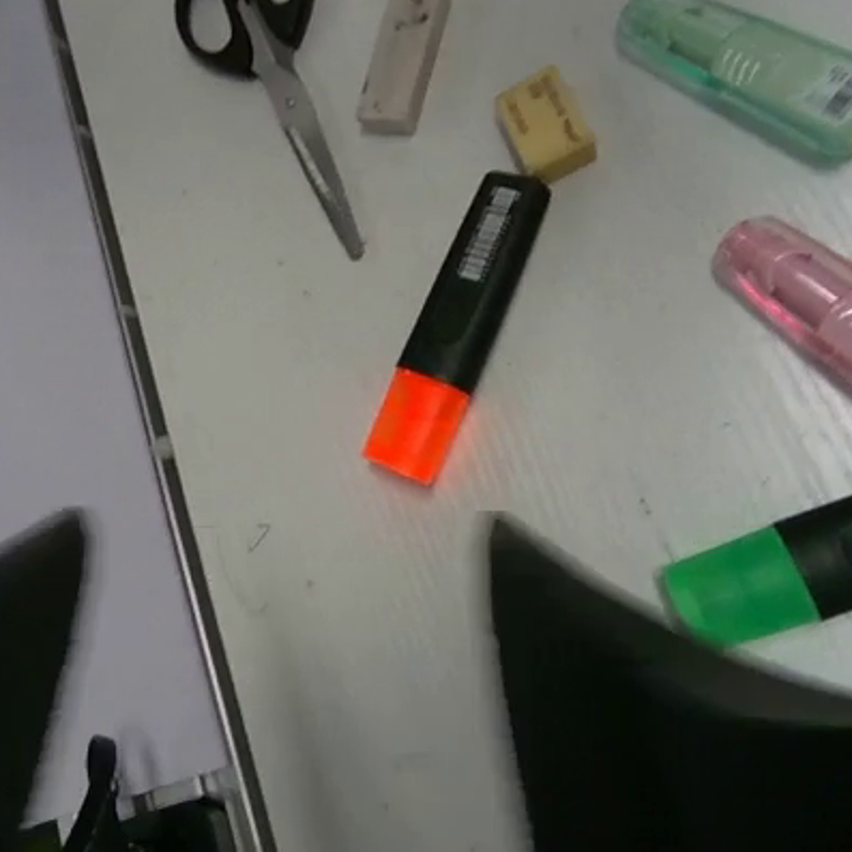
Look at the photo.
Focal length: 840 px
the grey eraser camera range ... 0.300 meters
the orange highlighter @ (451, 344) length ... 0.105 meters
lens-to-green highlighter @ (795, 86) distance ... 0.237 meters
the orange highlighter @ (451, 344) span across ... 0.025 meters
